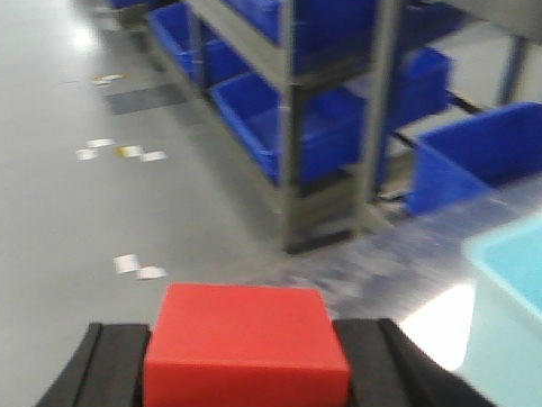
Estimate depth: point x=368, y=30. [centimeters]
128.7 centimeters.
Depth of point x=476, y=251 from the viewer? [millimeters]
328 millimeters.
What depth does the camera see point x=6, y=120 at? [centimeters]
201.3 centimeters.
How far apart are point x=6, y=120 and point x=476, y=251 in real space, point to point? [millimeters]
2036 millimeters.
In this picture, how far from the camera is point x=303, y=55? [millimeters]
1209 millimeters.
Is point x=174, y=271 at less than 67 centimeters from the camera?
No.
